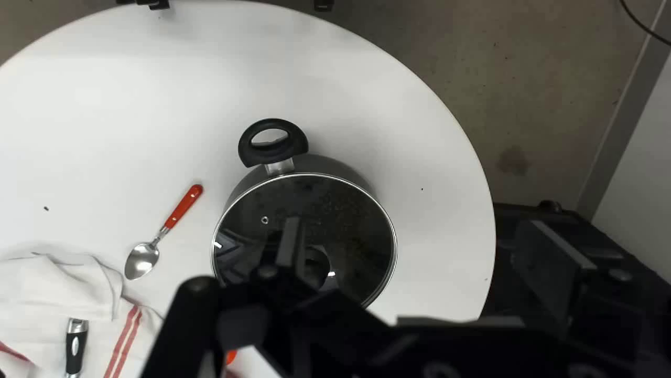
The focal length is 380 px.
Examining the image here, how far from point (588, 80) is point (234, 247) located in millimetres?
1468

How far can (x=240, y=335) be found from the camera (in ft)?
0.375

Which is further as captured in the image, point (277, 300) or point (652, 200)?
point (652, 200)

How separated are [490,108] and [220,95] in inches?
45.89

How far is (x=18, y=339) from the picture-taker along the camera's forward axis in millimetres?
620

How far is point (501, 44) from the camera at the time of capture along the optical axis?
4.346 feet

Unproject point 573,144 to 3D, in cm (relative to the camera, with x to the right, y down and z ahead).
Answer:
(93.6, -17.9, 151.3)

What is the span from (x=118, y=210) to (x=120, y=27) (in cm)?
25.9

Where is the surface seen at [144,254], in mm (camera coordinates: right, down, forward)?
(-300, 102, 605)

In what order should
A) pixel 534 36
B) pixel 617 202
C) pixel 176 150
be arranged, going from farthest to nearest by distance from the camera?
pixel 617 202 → pixel 534 36 → pixel 176 150

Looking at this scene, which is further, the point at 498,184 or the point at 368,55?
the point at 498,184

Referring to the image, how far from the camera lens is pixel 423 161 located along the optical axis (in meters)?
0.594

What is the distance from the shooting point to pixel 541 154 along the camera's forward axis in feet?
4.982

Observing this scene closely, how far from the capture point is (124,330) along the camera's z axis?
64.4cm

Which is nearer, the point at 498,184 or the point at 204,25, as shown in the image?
the point at 204,25

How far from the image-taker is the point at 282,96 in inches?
20.90

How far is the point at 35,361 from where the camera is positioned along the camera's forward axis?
635 mm

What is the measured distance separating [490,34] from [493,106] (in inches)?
9.92

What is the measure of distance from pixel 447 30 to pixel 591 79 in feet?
1.932

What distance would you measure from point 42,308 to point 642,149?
177.1cm

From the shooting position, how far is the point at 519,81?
1385 mm

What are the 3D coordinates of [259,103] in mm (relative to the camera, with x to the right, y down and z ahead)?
(-105, -119, 531)

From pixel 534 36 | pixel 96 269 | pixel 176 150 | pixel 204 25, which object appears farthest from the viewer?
pixel 534 36
